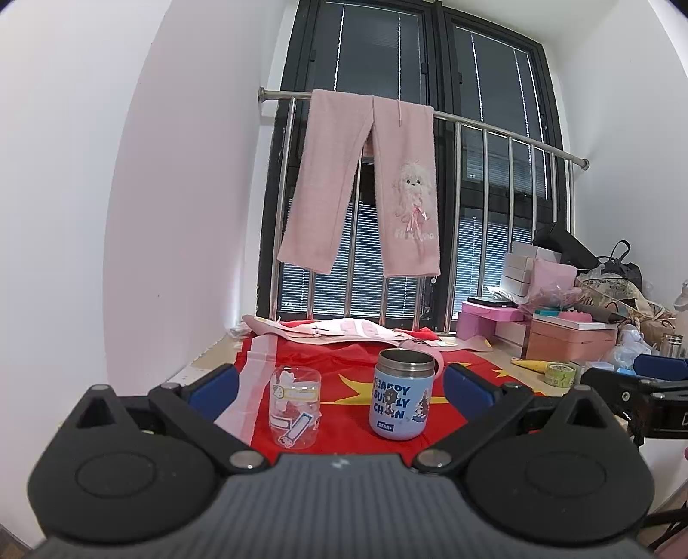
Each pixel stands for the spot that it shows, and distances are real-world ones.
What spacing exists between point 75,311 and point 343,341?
27.06 inches

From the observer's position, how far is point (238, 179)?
94.9cm

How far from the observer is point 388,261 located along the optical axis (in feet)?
3.509

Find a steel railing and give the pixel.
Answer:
(485, 165)

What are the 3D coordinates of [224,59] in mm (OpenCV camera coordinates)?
(-277, -538, 577)

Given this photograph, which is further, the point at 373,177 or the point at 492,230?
the point at 492,230

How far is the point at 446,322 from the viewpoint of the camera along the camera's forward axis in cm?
121.1

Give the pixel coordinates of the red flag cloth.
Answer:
[353, 413]

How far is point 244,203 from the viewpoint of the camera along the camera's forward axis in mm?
1091

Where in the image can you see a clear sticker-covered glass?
(295, 403)

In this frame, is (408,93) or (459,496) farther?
(408,93)

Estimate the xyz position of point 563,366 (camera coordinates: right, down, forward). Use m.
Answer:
(0.540, 0.190, 0.633)

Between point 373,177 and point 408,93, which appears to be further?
point 408,93

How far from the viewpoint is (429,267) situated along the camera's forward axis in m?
1.078

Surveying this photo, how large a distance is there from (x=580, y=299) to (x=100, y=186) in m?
1.173

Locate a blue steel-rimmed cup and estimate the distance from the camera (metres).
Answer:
(402, 395), 0.386 metres

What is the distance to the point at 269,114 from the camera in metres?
1.147

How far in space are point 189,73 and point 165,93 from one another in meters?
0.102

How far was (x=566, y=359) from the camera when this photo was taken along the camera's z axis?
65.8 centimetres

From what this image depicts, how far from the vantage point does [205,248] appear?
72.0cm

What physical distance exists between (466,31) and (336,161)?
122.3cm
